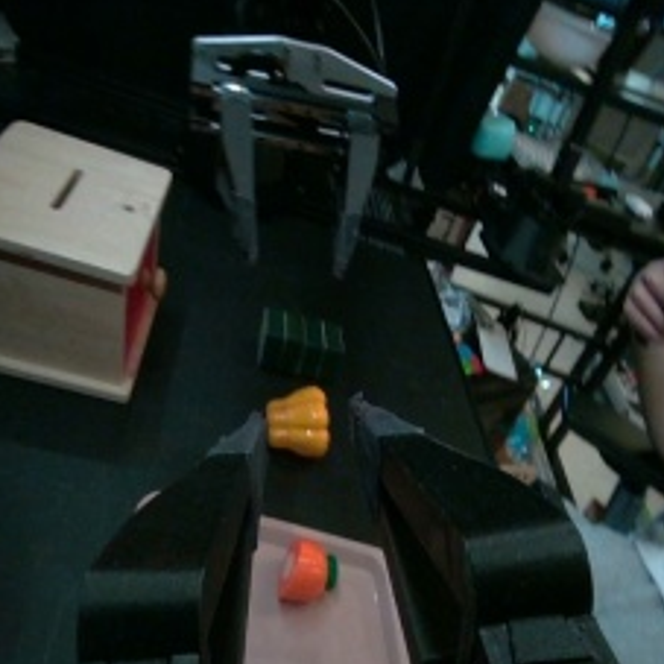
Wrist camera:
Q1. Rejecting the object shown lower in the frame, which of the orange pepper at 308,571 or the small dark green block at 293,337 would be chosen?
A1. the small dark green block

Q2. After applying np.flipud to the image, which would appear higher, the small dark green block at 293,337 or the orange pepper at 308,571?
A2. the orange pepper

